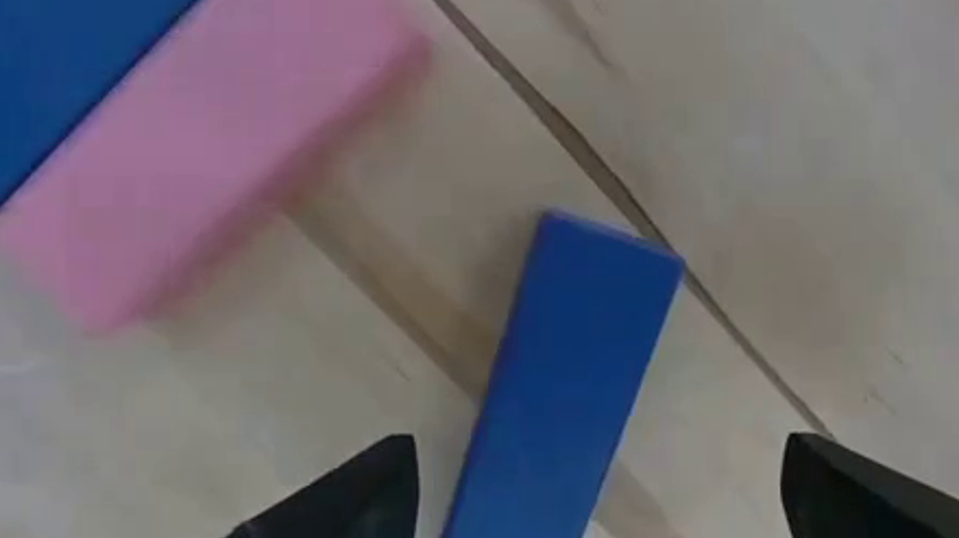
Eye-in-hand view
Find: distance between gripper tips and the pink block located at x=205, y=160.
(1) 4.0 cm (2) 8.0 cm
2
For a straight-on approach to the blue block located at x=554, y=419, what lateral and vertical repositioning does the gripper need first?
1.0 cm left, 0.2 cm up
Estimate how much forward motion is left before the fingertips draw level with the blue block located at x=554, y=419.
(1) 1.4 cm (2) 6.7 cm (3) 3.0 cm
1
